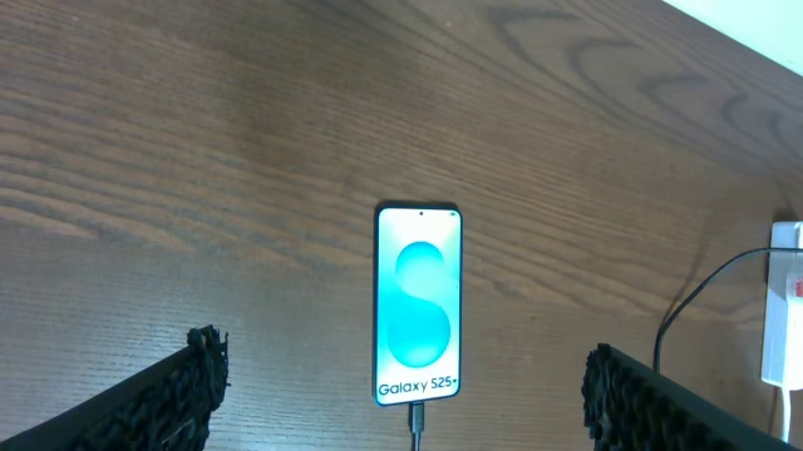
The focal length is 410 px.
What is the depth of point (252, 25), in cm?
29.6
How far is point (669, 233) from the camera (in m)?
0.452
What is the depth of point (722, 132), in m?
0.490
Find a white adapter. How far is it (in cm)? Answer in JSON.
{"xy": [782, 358], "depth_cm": 49.2}
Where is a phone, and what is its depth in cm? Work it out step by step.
Location: (417, 227)
Opposite edges: (416, 400), (418, 203)
Span in pixels = √((418 - 416)² + (400 - 203)²) = 197 px
Actual span ≈ 15.9 cm
Distance from the camera = focal length · actual span / span in pixels = 410 · 15.9 / 197 = 33.1 cm
